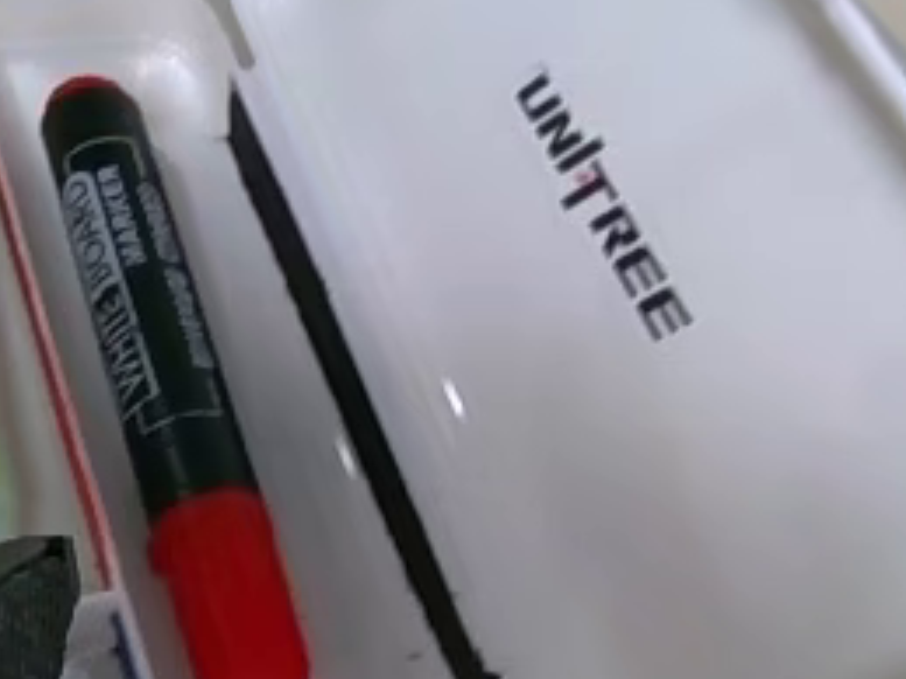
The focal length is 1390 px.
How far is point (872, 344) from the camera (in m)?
0.175
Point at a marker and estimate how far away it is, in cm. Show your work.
Position in the image: (218, 558)
Endpoints: (120, 417), (227, 383)
Size in the image = √((227 − 120)² + (417 − 383)²) = 112 px
Real size ≈ 1.8 cm
Distance = focal length × real size / size in the image = 1390 × 1.8 / 112 = 22.3 cm
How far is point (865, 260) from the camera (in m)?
0.177
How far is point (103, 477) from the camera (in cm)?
22.9
